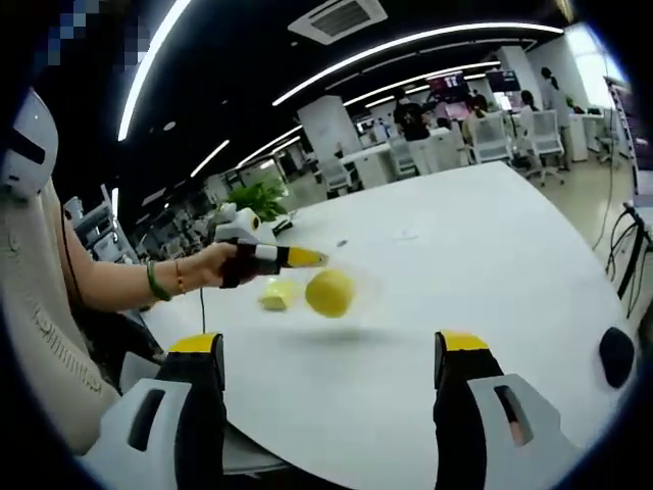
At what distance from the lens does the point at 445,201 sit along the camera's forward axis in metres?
0.660

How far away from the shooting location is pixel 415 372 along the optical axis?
0.245 m

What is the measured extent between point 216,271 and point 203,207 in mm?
5470

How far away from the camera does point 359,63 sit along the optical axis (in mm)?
3751

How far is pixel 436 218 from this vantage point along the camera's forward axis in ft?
1.915

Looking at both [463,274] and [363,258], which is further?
[363,258]

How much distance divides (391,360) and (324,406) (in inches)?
4.80

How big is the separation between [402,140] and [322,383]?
3.095 metres

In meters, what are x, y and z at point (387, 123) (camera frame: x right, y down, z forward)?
(1.539, -3.091, 4.888)

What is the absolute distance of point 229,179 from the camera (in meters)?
5.001

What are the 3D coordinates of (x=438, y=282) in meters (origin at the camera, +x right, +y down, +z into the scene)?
(0.214, 0.079, 0.376)

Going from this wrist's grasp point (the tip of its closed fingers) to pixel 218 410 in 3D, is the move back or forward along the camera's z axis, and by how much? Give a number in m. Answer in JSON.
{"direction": "back", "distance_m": 0.074}

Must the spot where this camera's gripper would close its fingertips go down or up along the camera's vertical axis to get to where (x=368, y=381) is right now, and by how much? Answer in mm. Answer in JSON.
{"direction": "down", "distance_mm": 149}

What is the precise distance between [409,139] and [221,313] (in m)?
2.789

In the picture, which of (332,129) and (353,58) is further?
(332,129)

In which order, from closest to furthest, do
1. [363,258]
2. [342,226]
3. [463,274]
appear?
1. [463,274]
2. [363,258]
3. [342,226]

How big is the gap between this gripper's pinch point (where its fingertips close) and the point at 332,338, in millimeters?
275

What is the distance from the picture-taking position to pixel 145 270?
0.278 metres

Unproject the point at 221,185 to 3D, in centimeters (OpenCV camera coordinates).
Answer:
(-273.4, -144.7, 495.9)

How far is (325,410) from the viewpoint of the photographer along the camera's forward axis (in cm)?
24.2

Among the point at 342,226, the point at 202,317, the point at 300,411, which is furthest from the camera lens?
the point at 342,226

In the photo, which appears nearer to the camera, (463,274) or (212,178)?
(463,274)

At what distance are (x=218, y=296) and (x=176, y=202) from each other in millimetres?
5227

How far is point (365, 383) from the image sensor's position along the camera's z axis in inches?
10.37

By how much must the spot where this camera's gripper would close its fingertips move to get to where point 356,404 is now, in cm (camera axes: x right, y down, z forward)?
(2.8, 17.1, 10.8)

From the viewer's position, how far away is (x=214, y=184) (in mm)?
4889

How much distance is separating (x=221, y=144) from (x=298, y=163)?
6.929 ft
